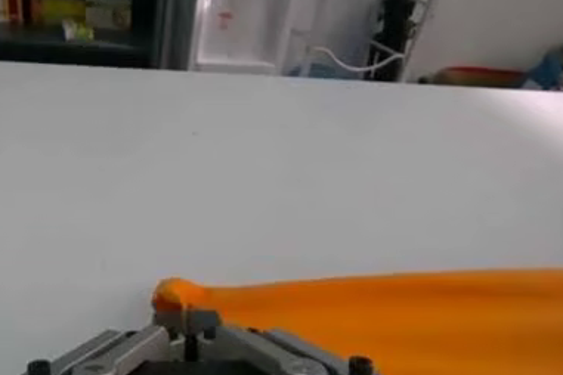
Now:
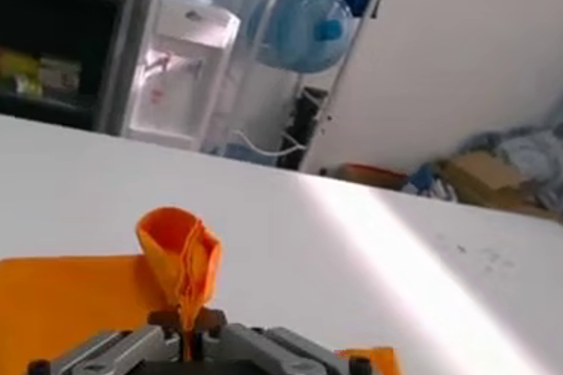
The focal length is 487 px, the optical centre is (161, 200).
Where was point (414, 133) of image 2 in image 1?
[531, 19]
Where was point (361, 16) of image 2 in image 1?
out of view
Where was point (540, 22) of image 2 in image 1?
out of view
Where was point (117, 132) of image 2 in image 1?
[181, 68]
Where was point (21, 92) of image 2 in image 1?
[69, 39]
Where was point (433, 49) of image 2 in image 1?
out of view
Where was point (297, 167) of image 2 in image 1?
[395, 78]
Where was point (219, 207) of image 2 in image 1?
[419, 158]
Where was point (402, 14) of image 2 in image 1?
out of view
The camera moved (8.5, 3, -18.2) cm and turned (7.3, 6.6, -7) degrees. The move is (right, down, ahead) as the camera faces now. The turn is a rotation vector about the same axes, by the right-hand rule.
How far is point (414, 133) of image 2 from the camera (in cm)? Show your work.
Match in image 1: (531, 19)
Lens distortion: too large to triangulate
Depth ≈ 229.1 cm
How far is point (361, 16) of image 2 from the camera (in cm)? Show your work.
Match in image 1: out of view, so can't triangulate
Depth ≈ 160.8 cm
